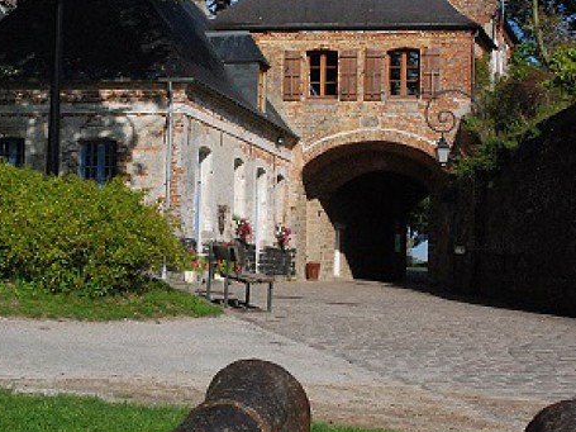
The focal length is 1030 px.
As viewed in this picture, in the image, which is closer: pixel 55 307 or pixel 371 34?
pixel 55 307

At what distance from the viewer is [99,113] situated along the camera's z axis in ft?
75.5

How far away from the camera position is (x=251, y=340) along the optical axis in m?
11.8

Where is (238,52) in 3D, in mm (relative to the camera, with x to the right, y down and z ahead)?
(-1361, -4501, 28163)

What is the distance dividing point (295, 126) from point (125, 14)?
847 centimetres

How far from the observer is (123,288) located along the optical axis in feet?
45.2

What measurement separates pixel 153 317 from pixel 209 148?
11.4m

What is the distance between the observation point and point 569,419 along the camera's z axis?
2.66 m

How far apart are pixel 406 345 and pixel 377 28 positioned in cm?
1883

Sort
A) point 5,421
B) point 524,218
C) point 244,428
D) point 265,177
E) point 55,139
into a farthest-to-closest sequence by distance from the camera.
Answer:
point 265,177 > point 524,218 > point 55,139 > point 5,421 > point 244,428

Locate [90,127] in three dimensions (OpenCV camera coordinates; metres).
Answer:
(-4.48, -2.01, 23.08)

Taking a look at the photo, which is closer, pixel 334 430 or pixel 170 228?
pixel 334 430

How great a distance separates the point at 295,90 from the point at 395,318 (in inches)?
587

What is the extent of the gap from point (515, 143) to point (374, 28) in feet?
29.9

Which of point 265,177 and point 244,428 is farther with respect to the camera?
point 265,177

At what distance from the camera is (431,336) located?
1359cm

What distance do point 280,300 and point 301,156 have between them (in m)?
11.5

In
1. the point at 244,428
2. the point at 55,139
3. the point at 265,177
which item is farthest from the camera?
the point at 265,177

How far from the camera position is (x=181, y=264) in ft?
46.3

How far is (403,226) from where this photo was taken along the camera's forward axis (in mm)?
45476

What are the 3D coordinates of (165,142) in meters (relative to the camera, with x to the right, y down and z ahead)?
(-2.71, -1.62, 22.52)

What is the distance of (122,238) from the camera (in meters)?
13.3

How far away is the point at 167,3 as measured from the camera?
81.9 ft
